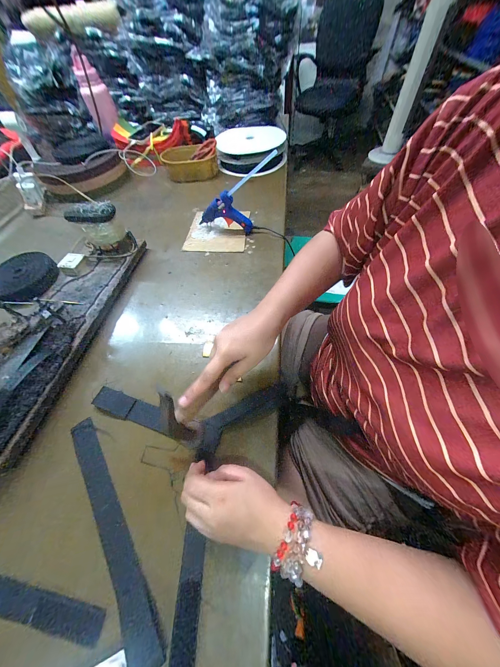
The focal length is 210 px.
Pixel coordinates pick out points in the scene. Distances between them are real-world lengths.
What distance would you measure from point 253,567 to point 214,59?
4.135 ft

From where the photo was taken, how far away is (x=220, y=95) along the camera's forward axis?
0.762 m

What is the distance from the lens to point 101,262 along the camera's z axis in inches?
19.45

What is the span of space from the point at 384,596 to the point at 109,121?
52.60 inches

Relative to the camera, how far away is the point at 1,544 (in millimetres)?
261

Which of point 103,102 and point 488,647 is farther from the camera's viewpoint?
point 103,102

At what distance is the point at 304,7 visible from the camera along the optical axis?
2.356 ft

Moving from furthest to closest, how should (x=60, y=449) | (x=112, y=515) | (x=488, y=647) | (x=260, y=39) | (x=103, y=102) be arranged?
(x=103, y=102)
(x=260, y=39)
(x=60, y=449)
(x=112, y=515)
(x=488, y=647)

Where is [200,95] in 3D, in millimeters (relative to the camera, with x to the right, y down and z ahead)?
(-178, -858, 773)

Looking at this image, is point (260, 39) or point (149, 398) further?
point (260, 39)

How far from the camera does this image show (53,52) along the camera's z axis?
0.672 m

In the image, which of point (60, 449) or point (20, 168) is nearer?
point (60, 449)

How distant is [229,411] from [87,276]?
430 mm

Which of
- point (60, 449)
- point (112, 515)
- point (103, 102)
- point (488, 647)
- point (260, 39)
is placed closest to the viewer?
point (488, 647)

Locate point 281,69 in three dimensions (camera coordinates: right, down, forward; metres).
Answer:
(0.113, -0.948, 0.770)

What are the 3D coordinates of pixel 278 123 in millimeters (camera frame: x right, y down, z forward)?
(130, -947, 968)

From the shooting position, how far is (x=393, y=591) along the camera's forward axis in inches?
7.68

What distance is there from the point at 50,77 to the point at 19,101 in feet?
0.438

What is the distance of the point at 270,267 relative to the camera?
1.651 ft

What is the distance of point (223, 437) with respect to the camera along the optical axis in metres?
0.315

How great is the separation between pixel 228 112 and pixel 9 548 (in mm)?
1247

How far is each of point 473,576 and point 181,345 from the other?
0.442 m

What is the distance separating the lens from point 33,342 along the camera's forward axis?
352 mm
